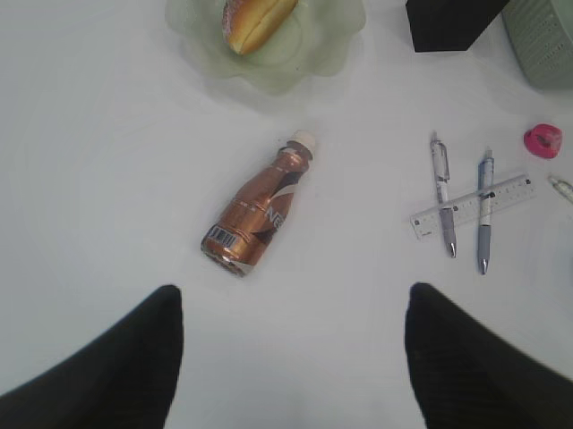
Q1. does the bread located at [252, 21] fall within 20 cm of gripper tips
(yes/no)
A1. no

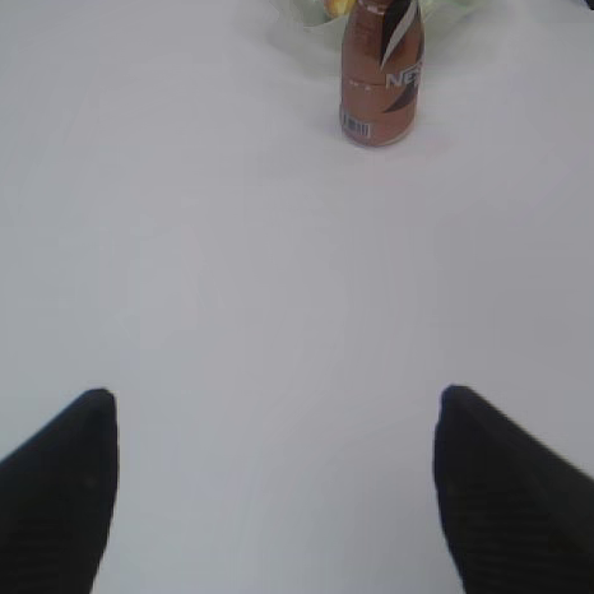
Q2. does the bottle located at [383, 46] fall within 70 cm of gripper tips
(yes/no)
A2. yes

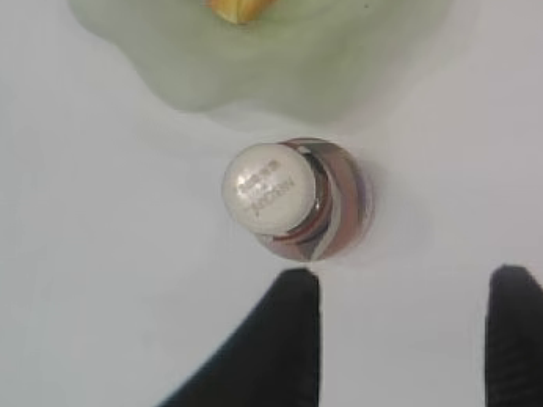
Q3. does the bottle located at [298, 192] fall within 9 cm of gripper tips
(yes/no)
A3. no

